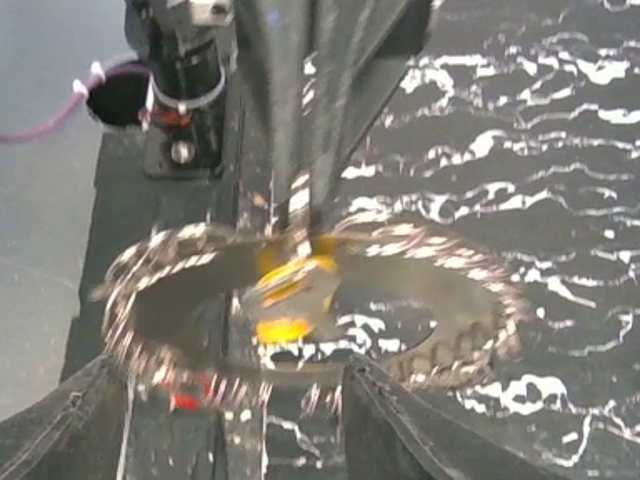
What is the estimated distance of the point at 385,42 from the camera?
0.20m

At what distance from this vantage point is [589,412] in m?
0.45

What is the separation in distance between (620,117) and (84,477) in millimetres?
584

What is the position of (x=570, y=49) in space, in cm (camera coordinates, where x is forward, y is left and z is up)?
(63.3, -22.5, 17.2)

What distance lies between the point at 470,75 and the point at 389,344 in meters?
0.28

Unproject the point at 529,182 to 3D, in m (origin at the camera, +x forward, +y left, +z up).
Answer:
(0.551, -0.166, 0.045)

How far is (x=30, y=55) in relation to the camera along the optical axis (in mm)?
643

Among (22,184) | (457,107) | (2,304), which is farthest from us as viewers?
(457,107)

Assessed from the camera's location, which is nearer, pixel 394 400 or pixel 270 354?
pixel 394 400

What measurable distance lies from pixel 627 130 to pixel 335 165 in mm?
490

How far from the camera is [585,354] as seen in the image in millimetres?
471

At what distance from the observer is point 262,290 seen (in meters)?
0.17

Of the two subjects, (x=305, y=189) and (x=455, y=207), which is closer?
(x=305, y=189)

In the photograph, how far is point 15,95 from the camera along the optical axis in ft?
2.01

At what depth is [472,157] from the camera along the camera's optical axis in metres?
0.57

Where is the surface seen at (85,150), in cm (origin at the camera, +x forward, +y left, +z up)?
(57.4, 21.1, 8.1)

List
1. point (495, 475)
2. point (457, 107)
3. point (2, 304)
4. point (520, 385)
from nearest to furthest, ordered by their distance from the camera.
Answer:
point (495, 475), point (520, 385), point (2, 304), point (457, 107)

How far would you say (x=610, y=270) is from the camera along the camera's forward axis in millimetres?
507

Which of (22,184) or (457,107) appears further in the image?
(457,107)

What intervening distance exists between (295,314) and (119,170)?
427 millimetres

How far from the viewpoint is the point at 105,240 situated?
521 millimetres

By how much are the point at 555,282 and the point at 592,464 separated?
0.13m

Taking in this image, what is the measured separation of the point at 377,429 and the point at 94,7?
0.68 meters
